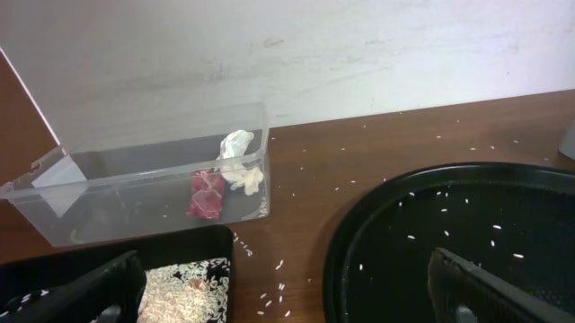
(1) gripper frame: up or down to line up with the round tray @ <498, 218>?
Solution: down
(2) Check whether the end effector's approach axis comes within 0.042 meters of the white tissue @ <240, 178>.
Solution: nope
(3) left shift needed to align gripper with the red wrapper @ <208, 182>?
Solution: yep
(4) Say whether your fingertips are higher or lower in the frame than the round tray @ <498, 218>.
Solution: lower
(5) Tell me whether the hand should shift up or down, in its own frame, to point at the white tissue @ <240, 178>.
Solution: down
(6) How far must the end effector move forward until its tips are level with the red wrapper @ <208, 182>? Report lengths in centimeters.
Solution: 21.1 centimeters
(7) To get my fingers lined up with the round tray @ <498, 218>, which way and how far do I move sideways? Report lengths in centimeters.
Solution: right: 22.7 centimeters
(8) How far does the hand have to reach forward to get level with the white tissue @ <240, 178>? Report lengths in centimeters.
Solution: 21.6 centimeters
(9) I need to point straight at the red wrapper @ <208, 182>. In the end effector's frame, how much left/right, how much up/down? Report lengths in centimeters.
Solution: left: 8.8 centimeters, down: 9.2 centimeters
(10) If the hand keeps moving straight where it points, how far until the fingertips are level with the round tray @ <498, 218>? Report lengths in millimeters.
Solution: 184 millimeters
